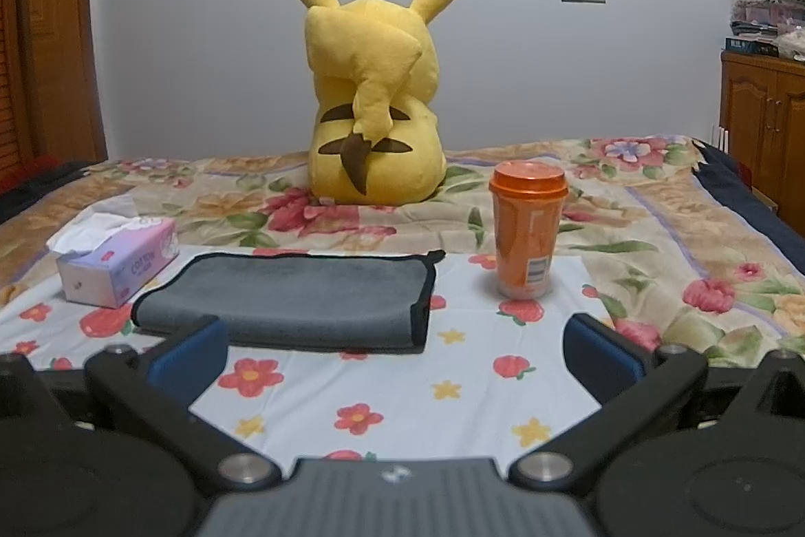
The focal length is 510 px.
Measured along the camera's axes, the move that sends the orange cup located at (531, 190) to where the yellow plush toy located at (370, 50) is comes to 7 inches left, 9 inches up and 12 inches forward.
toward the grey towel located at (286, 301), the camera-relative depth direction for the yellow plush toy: closer
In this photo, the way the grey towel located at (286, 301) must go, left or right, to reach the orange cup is right.
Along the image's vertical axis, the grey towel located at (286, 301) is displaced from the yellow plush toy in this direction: down.
